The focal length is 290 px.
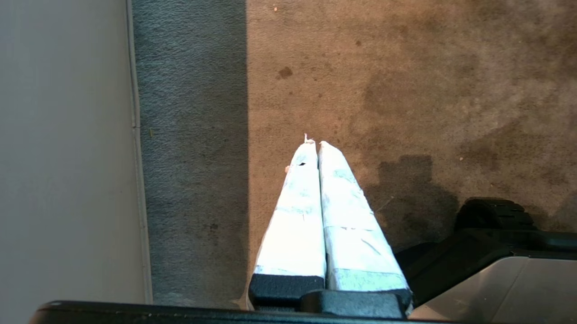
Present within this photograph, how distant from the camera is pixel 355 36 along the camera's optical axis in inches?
20.39

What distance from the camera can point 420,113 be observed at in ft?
1.769

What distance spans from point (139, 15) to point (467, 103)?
2.028 ft

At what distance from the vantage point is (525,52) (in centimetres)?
51.1

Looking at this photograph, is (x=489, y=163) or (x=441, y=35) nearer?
(x=441, y=35)

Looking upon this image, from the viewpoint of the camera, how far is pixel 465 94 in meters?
0.529

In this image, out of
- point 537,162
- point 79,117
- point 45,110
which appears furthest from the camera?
point 537,162

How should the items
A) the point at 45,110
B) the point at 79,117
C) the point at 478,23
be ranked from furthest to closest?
1. the point at 478,23
2. the point at 79,117
3. the point at 45,110

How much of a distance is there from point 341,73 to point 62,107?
1.379ft

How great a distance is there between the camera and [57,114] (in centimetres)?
25.2

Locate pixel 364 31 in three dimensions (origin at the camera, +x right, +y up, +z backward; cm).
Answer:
(13.3, 24.3, -51.6)

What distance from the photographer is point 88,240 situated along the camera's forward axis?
294 mm

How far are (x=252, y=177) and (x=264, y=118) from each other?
11.8 centimetres

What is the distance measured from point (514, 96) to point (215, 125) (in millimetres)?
552

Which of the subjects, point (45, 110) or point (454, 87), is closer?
point (45, 110)

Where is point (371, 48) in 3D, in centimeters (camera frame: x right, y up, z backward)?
(14.6, 21.4, -52.1)

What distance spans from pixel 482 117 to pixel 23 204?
0.652m

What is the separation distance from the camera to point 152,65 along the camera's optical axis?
53.9 centimetres

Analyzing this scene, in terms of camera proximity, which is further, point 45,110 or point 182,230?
point 182,230

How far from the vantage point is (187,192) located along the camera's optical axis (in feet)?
1.917

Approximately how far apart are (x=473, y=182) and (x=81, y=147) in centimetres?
62.3

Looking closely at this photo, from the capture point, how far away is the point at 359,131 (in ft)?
1.805

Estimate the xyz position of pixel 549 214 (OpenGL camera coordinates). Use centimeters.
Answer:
(50.7, -9.1, -56.6)
